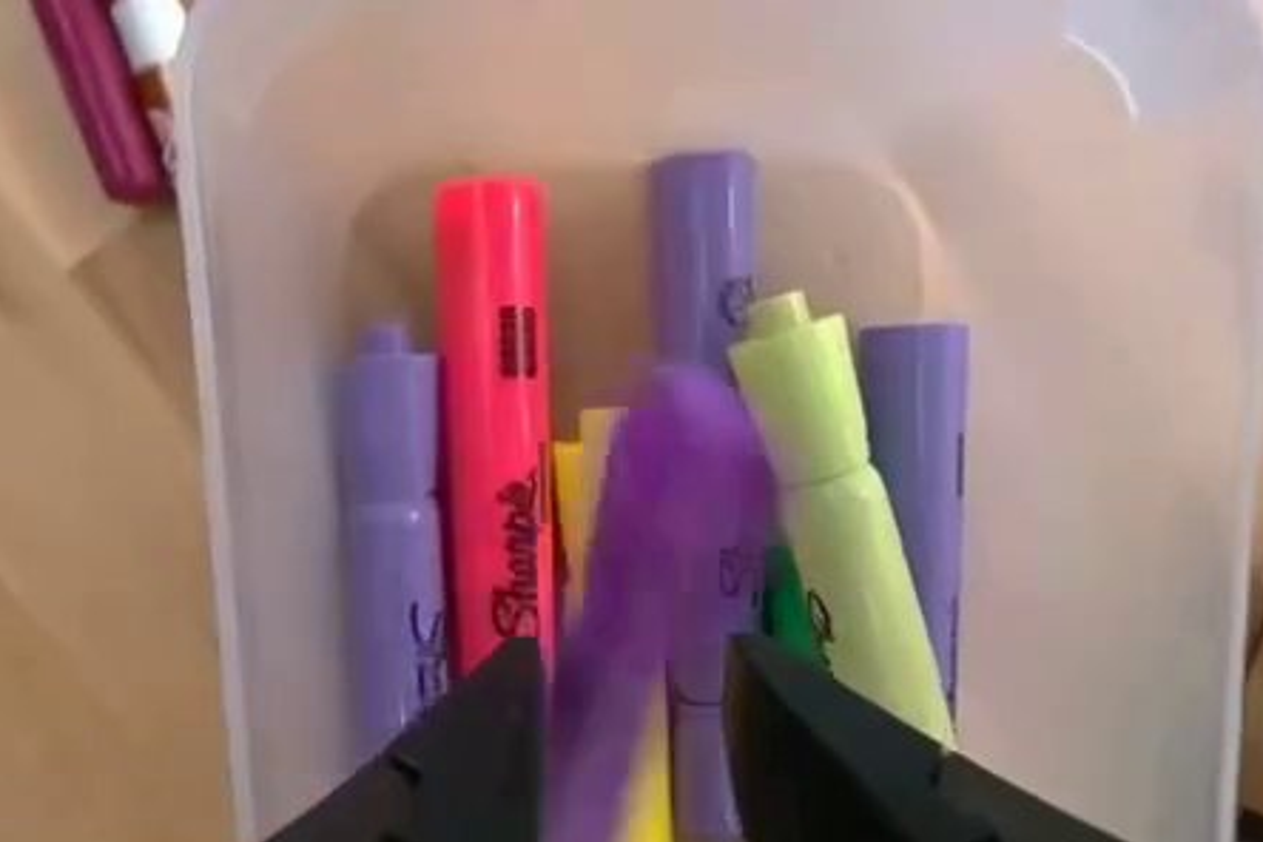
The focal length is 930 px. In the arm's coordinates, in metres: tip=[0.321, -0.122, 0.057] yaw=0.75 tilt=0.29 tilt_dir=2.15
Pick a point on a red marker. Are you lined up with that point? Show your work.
Red marker: at (490, 209)
Spot straight below the gripper: (613, 619)
Gap right in the picture ≈ -0.019 m
Gap up in the picture ≈ 0.063 m
Picture right, in the arm's axes = (cos(yaw), sin(yaw)) = (cos(0.75), sin(0.75)) = (0.732, 0.682)
Picture up, in the arm's axes = (-sin(yaw), cos(yaw)) = (-0.682, 0.732)
Move = gap right × picture right + gap up × picture up = -0.019 × (0.732, 0.682) + 0.063 × (-0.682, 0.732) = (-0.057, 0.033) m
Goal = tip + move = (0.321, -0.122) + (-0.057, 0.033) = (0.264, -0.089) m
Length of the move = √((-0.057)² + 0.033²) = 0.066 m
Lined up (within 0.02 m)? 0.066 ≥ 0.02, so no
